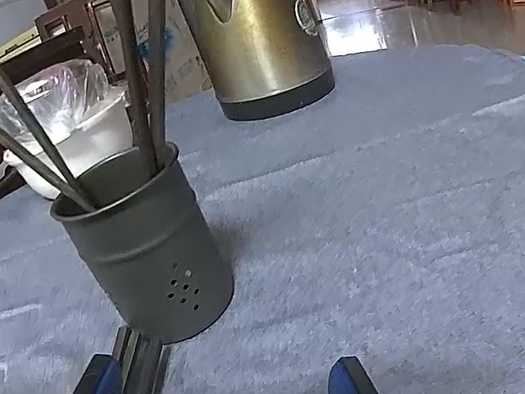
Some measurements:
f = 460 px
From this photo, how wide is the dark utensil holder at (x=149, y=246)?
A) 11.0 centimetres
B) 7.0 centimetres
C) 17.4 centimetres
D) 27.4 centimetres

B)

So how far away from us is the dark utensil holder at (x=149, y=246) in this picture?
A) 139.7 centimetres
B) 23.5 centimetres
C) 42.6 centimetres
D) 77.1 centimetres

B)

